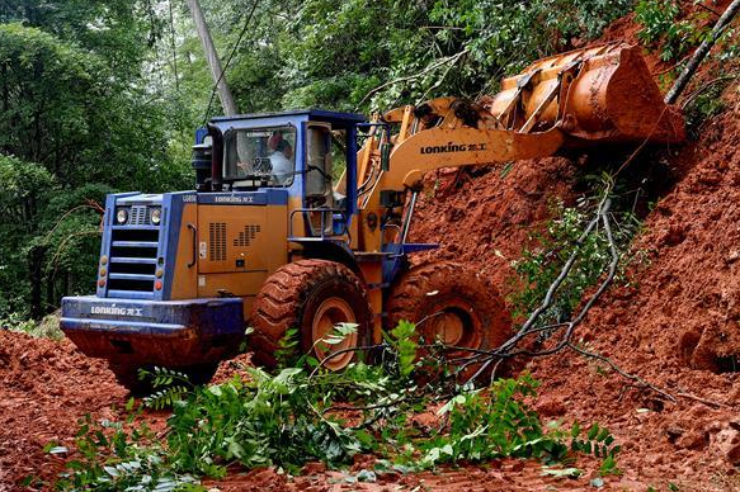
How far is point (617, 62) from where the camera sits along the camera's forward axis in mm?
10539

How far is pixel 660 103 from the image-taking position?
1088cm

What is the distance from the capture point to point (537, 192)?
41.3 feet

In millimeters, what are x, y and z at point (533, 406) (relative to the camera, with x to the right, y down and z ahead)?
(1382, 1363, 8527)

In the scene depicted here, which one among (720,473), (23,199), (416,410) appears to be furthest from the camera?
(23,199)

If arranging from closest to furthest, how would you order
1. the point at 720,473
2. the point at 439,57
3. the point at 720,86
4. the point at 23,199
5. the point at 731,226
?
the point at 720,473 → the point at 731,226 → the point at 720,86 → the point at 439,57 → the point at 23,199

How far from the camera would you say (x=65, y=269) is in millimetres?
21151

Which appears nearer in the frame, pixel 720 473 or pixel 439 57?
pixel 720 473

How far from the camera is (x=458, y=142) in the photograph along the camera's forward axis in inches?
419

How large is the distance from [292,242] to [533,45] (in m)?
5.05

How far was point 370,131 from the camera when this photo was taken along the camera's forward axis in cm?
1118

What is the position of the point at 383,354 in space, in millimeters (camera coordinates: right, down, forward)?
(130, 1044, 9552)

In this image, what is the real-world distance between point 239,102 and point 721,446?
21.0 metres

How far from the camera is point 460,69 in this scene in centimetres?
1396

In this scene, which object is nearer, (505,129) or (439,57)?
(505,129)

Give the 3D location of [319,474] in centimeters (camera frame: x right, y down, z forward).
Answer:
(-34, 154, 662)

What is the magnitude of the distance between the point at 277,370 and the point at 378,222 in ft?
8.42

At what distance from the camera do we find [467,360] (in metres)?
8.07

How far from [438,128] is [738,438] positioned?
5.13 metres

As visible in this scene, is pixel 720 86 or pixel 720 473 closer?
pixel 720 473

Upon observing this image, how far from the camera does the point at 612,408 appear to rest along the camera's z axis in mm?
8059

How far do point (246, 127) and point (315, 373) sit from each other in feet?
11.1

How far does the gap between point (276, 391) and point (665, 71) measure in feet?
24.3
